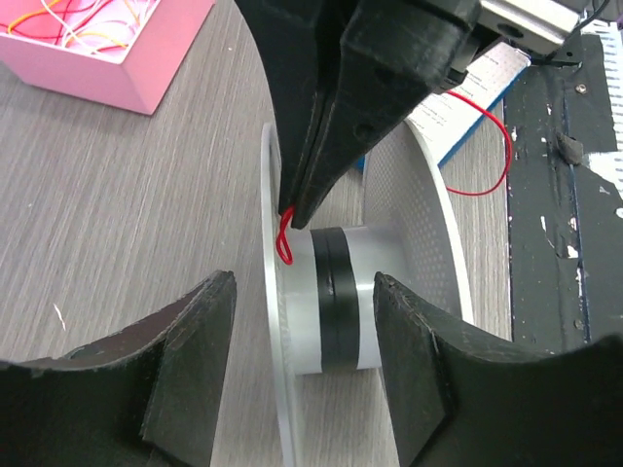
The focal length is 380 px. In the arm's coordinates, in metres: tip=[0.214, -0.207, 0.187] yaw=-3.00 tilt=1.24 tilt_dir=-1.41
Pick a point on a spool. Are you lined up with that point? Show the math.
Spool: pixel (318, 297)
Where the gripper would land if it went straight down: (307, 299)
Gap right in the image ≈ 0.005 m
Gap up in the image ≈ 0.001 m
Image right, in the arm's axes = (cos(yaw), sin(yaw)) = (cos(-3.00), sin(-3.00)) = (-0.990, -0.141)
Image up, in the arm's axes = (-sin(yaw), cos(yaw)) = (0.141, -0.990)
Move = gap right × image right + gap up × image up = 0.005 × (-0.990, -0.141) + 0.001 × (0.141, -0.990) = (-0.005, -0.002) m
Goal = tip + move = (0.214, -0.207) + (-0.005, -0.002) = (0.209, -0.209) m
Distance to move = √((-0.005)² + (-0.002)²) = 0.005 m
Lined up (within 0.02 m)? 0.005 < 0.02, so yes
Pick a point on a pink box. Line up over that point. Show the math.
Pink box: pixel (130, 78)
Where the gripper would land if it went straight down: (307, 299)
Gap right in the image ≈ -0.157 m
Gap up in the image ≈ 0.210 m
Image right, in the arm's axes = (cos(yaw), sin(yaw)) = (cos(-3.00), sin(-3.00)) = (-0.990, -0.141)
Image up, in the arm's axes = (-sin(yaw), cos(yaw)) = (0.141, -0.990)
Move = gap right × image right + gap up × image up = -0.157 × (-0.990, -0.141) + 0.210 × (0.141, -0.990) = (0.185, -0.186) m
Goal = tip + move = (0.214, -0.207) + (0.185, -0.186) = (0.399, -0.393) m
Distance to move = √(0.185² + (-0.186)²) = 0.262 m
Lined up to begin with (within 0.02 m)? 0.262 ≥ 0.02, so no
